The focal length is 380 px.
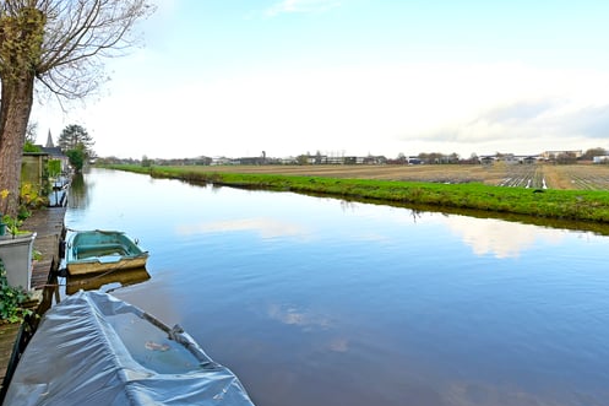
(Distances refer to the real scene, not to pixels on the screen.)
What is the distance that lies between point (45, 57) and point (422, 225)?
46.8 feet

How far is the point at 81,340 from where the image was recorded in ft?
11.1

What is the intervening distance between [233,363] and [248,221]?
12.3 metres

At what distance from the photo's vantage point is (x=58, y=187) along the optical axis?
24649 millimetres

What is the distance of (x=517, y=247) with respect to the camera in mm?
12321

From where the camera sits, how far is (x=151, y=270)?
949 centimetres

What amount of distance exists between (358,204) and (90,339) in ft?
72.6

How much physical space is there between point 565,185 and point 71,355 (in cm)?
3657

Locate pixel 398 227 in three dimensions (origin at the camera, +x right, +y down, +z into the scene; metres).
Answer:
(3.84, 0.96, 15.88)

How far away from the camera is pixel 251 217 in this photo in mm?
18360

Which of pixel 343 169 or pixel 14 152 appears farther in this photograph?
pixel 343 169

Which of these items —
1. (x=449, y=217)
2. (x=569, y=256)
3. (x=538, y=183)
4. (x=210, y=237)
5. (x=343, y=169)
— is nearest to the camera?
(x=569, y=256)

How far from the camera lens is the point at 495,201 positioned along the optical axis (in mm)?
21042

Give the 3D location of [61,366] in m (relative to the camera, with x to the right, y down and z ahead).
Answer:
(-1.94, 1.29, 3.08)

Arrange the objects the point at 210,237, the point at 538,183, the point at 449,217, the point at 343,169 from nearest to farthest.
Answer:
the point at 210,237 < the point at 449,217 < the point at 538,183 < the point at 343,169

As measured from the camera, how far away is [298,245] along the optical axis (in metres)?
12.4

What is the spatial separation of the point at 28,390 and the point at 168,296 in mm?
4834

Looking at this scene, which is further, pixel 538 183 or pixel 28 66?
pixel 538 183

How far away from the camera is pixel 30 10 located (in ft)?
24.9

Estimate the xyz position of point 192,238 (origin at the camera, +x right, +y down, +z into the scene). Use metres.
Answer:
(-3.97, 1.22, 13.50)

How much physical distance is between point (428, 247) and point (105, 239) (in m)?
9.52

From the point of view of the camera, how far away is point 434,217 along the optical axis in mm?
18683

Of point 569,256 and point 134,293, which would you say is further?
point 569,256
